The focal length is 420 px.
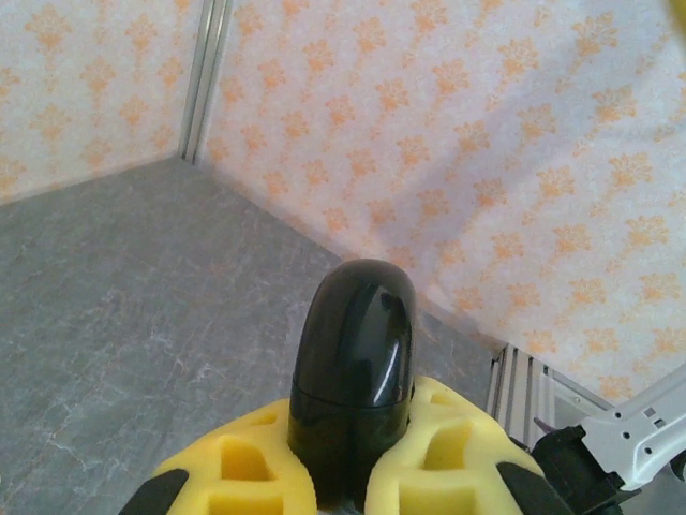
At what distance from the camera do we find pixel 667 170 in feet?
1.845

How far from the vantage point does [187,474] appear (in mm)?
62

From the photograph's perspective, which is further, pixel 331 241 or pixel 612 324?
pixel 331 241

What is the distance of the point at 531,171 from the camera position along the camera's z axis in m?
0.634

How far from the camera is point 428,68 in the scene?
0.635 m

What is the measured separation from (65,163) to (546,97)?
715 millimetres

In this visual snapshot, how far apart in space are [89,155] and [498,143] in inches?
25.31

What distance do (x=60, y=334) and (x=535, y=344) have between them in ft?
2.350

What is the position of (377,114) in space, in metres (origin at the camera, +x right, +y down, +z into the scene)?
(0.066, -0.238, 0.694)

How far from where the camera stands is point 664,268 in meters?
0.612

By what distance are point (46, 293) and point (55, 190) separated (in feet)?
0.714

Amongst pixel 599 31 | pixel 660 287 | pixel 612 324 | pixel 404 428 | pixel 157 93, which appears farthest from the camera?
pixel 157 93

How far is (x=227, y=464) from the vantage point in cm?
7.1

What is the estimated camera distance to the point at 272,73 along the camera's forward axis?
740mm

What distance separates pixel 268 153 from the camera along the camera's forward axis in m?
0.810

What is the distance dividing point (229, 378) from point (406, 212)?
0.416 meters

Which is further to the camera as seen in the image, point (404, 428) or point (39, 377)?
point (39, 377)

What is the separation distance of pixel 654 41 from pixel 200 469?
682 millimetres

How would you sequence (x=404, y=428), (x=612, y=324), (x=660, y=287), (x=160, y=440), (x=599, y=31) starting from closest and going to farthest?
(x=404, y=428) → (x=160, y=440) → (x=599, y=31) → (x=660, y=287) → (x=612, y=324)

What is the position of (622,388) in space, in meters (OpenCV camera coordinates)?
(0.483, 0.221, 0.709)

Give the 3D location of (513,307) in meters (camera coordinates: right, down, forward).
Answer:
(0.307, 0.085, 0.732)

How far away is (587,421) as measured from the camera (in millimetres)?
409

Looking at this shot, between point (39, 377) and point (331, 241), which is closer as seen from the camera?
point (39, 377)
